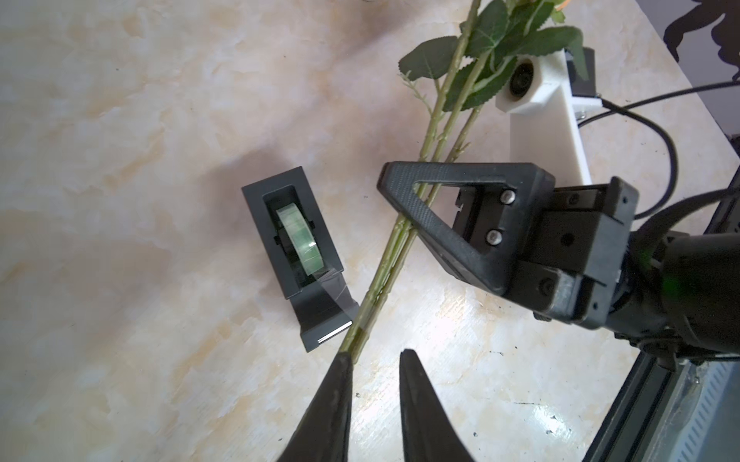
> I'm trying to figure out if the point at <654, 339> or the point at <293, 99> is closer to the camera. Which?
the point at <654, 339>
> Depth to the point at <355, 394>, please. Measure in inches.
8.9 inches
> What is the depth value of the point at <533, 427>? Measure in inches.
10.5 inches
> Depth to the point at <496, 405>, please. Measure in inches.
10.2 inches
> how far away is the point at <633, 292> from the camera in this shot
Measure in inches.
5.8 inches
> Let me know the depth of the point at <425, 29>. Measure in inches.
11.7 inches
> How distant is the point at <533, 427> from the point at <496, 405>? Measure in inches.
1.9 inches
